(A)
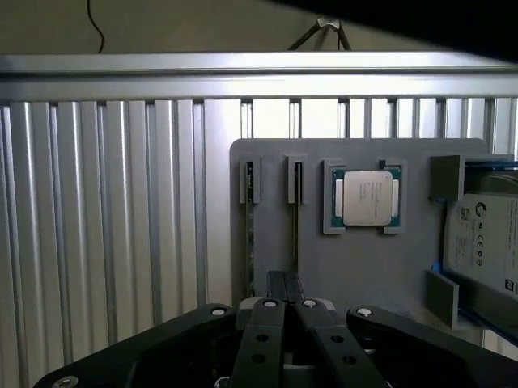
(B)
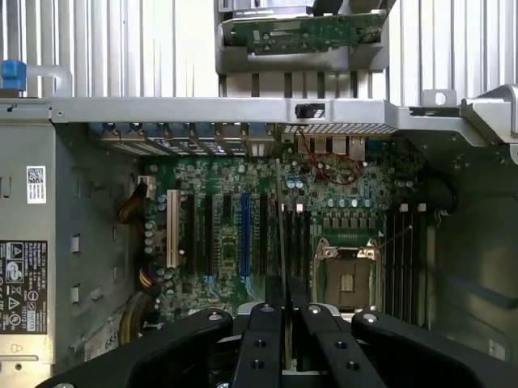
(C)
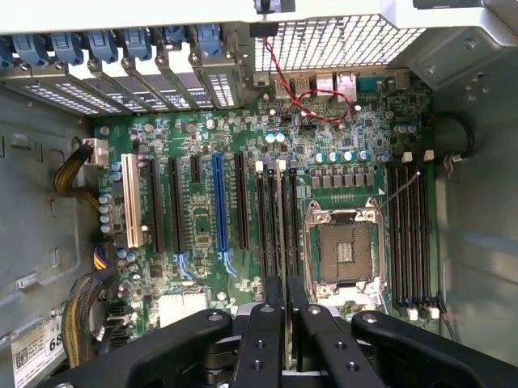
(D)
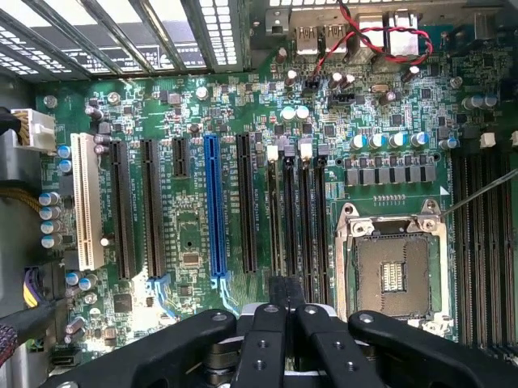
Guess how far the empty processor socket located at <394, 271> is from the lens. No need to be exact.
Around 22 cm.

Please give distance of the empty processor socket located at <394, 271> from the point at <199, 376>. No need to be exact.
Looks like 16 cm.

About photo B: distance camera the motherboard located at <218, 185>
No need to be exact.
It's roughly 37 cm from the lens.

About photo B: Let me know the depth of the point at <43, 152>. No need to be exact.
It's about 22 cm away.

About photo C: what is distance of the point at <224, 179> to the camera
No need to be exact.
That's 31 cm.

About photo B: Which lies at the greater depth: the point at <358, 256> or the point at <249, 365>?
Looks like the point at <358, 256>.

